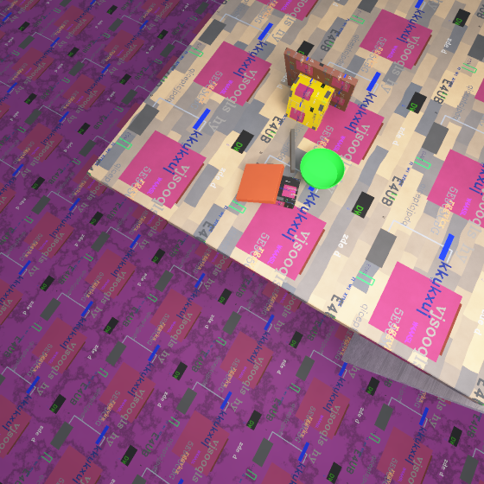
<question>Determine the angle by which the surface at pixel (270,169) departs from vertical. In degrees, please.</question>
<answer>66 degrees</answer>
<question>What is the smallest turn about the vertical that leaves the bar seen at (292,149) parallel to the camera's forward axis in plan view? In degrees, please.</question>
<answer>2 degrees</answer>
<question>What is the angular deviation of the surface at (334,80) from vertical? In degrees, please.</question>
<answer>22 degrees</answer>
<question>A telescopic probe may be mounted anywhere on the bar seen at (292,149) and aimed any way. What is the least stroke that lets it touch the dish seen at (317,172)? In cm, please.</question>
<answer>1.2 cm</answer>
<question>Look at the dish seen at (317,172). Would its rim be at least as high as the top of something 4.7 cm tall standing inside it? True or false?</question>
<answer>false</answer>
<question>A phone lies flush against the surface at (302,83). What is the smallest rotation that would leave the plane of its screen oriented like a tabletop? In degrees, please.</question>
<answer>0 degrees</answer>
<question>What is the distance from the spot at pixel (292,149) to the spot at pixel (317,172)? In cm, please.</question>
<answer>7.8 cm</answer>
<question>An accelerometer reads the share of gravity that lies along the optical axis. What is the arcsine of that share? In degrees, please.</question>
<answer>75 degrees</answer>
